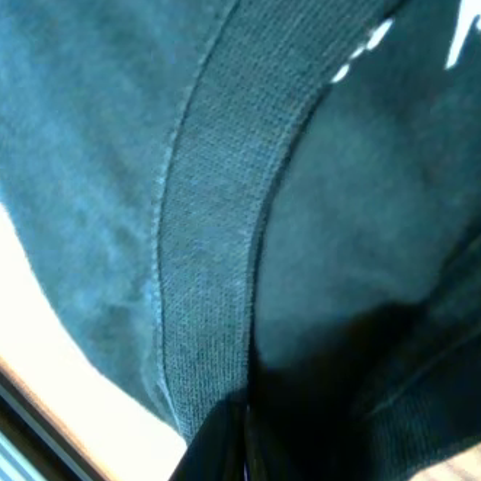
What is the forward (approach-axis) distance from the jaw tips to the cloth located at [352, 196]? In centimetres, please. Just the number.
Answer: 1.3
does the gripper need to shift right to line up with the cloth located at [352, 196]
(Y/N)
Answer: Y
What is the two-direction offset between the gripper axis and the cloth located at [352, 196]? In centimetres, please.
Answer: right by 2.1; up by 4.4
